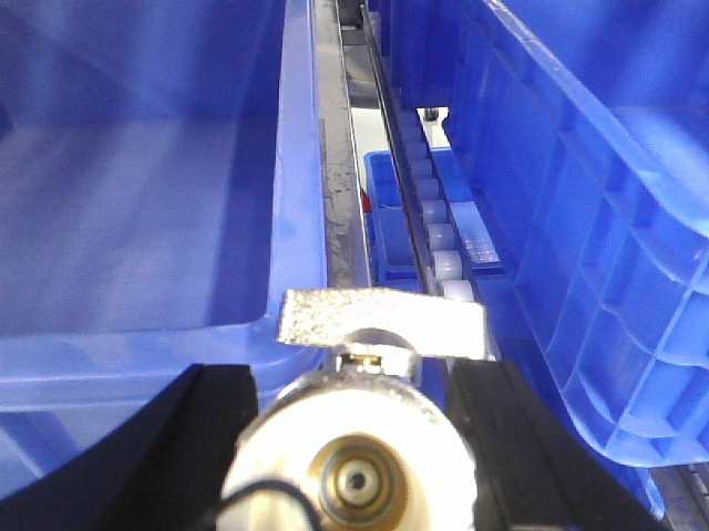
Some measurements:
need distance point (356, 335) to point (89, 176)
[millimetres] 467 millimetres
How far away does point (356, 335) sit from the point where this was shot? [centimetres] 11.9 centimetres
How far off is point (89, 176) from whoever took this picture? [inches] 20.2 inches
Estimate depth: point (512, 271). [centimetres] 40.1 centimetres
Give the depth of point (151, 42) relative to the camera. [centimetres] 53.6 centimetres
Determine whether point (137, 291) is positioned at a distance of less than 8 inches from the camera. Nope
